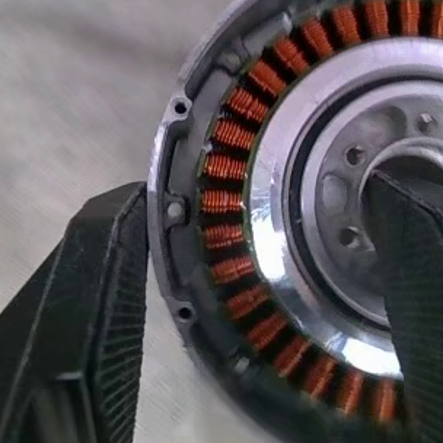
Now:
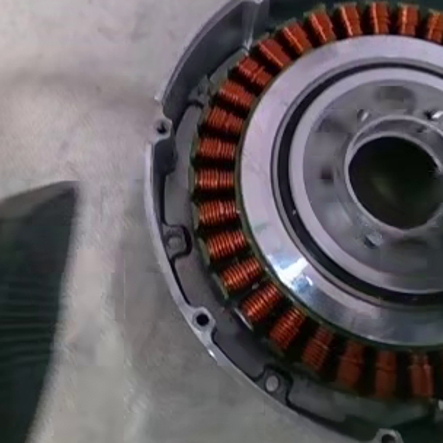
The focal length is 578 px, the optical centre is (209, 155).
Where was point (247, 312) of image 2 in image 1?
moved
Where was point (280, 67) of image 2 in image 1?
moved
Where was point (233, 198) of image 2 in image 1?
moved
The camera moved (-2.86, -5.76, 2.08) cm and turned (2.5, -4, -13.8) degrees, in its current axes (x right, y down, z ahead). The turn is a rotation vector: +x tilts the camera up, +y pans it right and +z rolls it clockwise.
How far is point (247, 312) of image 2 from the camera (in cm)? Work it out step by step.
Same point in image 1: it moved, so can't triangulate
Estimated depth ≈ 10.1 cm
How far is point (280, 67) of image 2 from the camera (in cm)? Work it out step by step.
Same point in image 1: it moved, so can't triangulate
Estimated depth ≈ 11.5 cm
